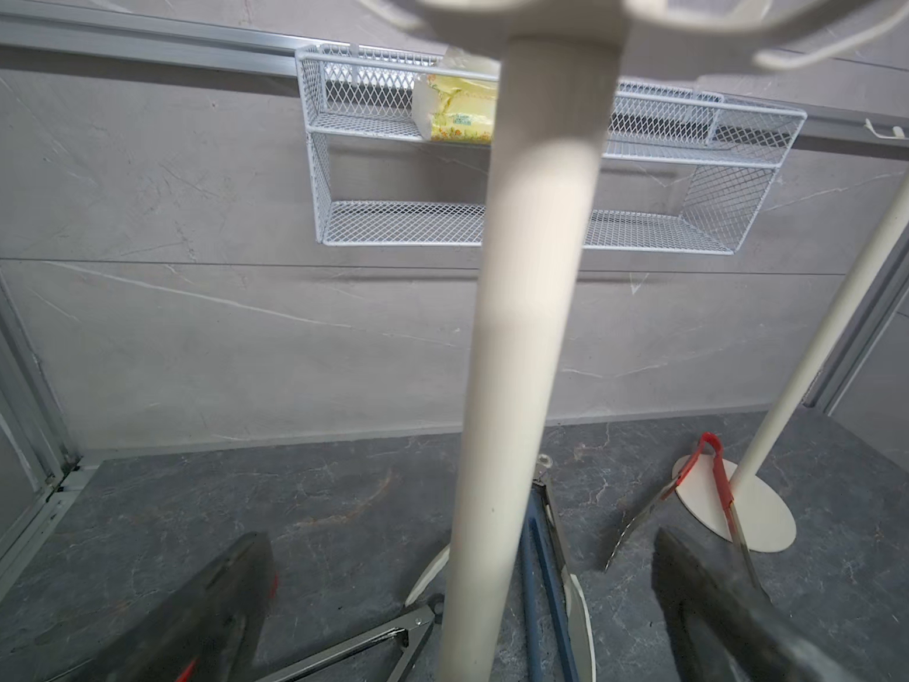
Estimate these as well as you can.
the move, not forward, that aims the claw at the pole @ x=557, y=74 (meters)? Roughly is fine.
Right: 0.01 metres; up: 0.09 metres.

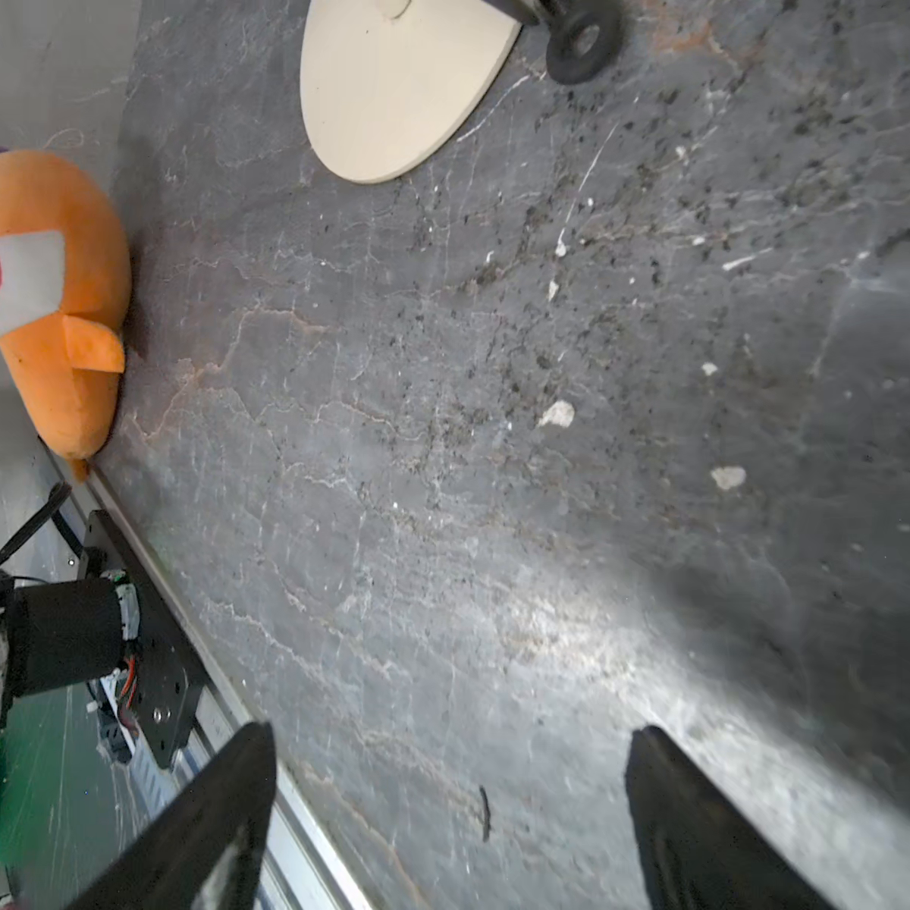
the move, not forward, that aims the claw at the orange plush shark @ x=41, y=229 (meters)? Roughly is fine.
Left: 0.27 metres; up: 0.06 metres.

